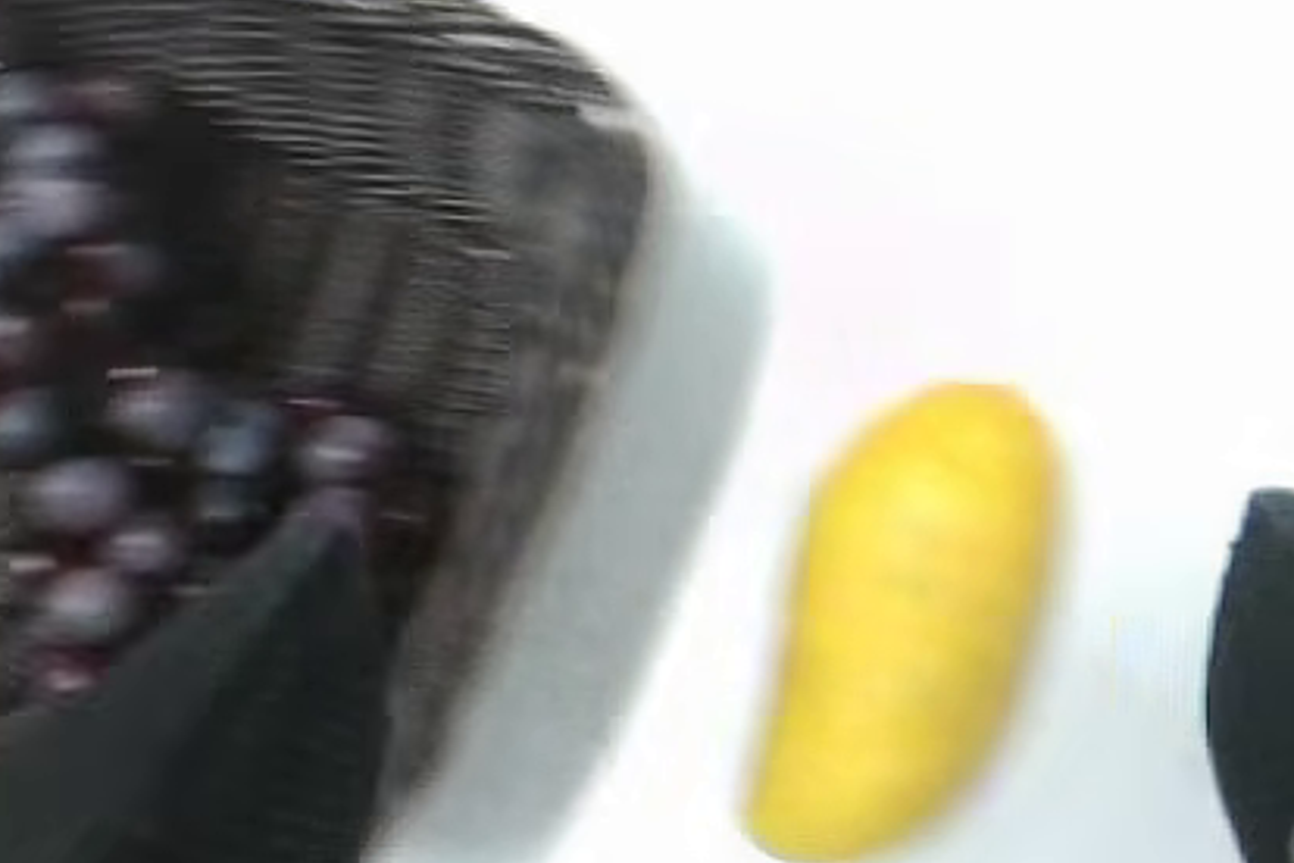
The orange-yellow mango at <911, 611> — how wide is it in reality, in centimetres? 6.0
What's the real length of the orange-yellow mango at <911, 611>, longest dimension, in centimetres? 11.2
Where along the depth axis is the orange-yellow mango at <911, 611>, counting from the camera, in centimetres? 34.4
